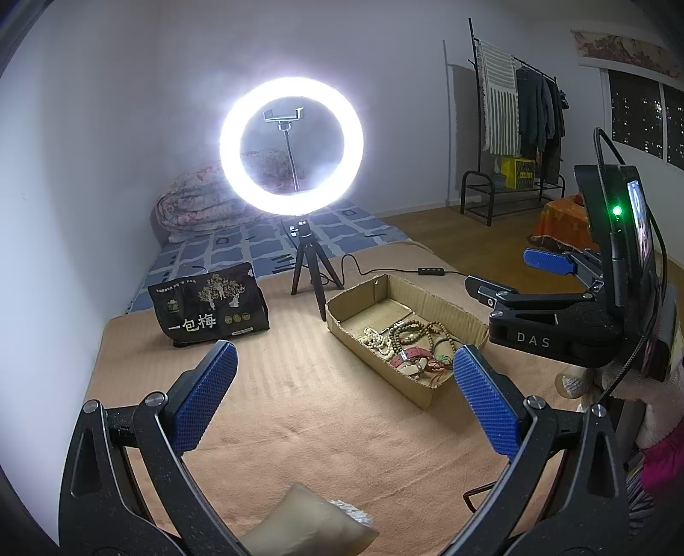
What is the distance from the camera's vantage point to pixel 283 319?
1.826 feet

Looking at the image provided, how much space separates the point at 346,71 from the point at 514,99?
1.41 meters

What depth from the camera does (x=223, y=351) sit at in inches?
3.90

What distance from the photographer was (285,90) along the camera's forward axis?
0.37 metres

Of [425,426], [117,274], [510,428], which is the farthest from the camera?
[117,274]

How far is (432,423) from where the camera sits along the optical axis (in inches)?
12.39

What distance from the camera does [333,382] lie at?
1.309 feet

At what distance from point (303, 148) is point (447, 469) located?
175.5cm

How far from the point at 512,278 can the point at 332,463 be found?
1.27 metres

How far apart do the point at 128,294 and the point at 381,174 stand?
177.4cm

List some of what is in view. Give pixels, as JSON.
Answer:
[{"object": "sleeve", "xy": [661, 462]}]

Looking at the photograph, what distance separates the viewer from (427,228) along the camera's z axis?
5.949 feet

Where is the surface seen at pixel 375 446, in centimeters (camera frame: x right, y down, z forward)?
(4.4, 23.6, 29.5)

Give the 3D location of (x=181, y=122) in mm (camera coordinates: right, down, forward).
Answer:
(-957, -876, 1168)

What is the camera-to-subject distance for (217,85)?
115.2cm

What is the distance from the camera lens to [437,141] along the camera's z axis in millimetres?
1913

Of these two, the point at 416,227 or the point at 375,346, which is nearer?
the point at 375,346

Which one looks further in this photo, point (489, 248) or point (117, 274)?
point (489, 248)
